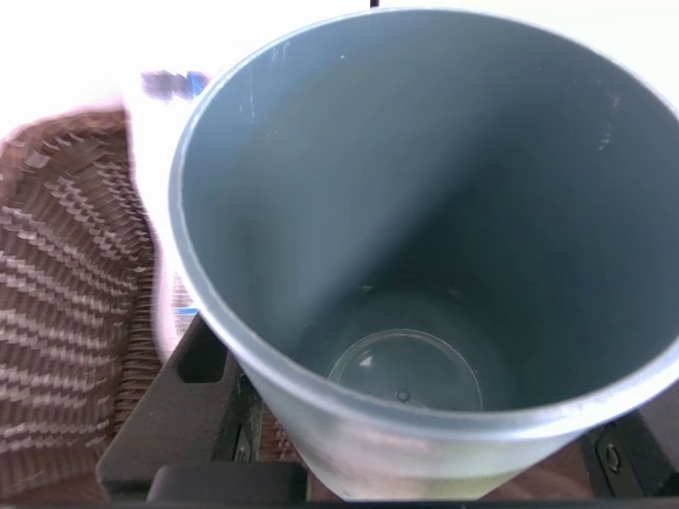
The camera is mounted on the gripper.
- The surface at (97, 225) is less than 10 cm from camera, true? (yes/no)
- no
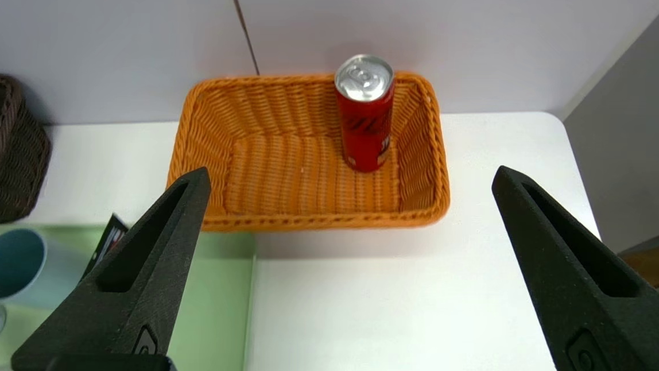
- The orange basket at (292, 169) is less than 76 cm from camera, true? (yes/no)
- yes
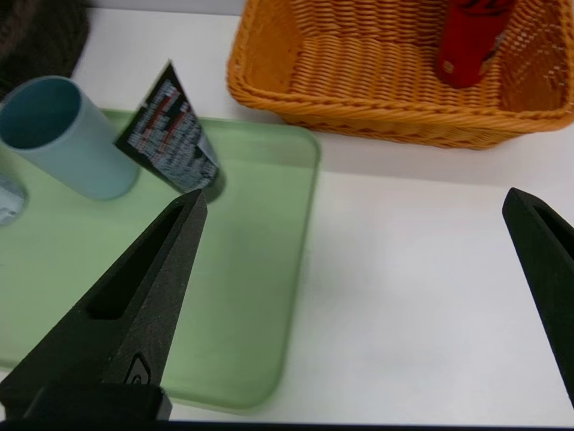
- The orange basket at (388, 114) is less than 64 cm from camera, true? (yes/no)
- yes
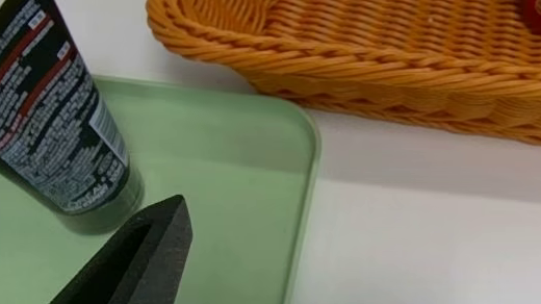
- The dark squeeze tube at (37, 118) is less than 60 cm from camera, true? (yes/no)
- yes
